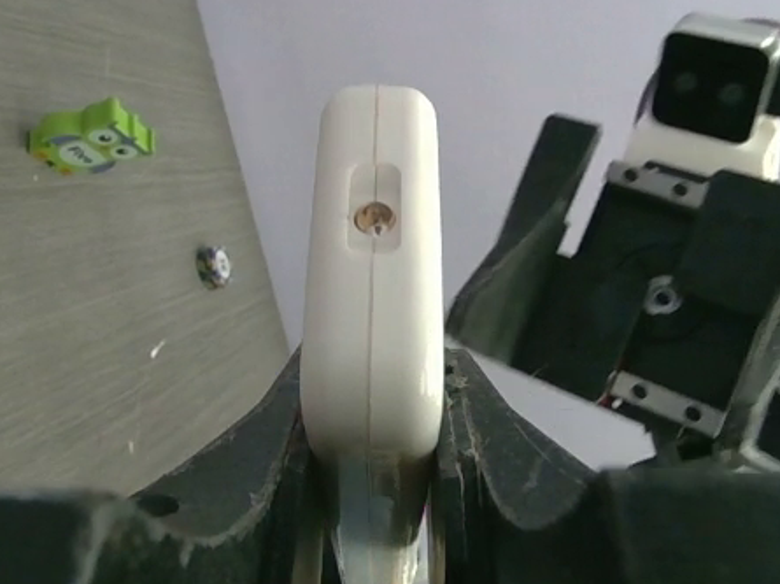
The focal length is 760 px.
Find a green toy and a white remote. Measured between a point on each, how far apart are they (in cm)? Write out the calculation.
Green toy: pixel (88, 137), depth ~ 48.8 cm
White remote: pixel (372, 304), depth ~ 9.6 cm
Difference across the image ~ 21.6 cm
Depth difference = 48.8 - 9.6 = 39.2 cm
Total distance = sqrt(difference across the image**2 + depth difference**2) = sqrt(21.6**2 + 39.2**2) = 44.8 cm
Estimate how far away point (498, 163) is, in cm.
85.6
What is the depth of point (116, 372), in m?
0.535
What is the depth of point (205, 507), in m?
0.039
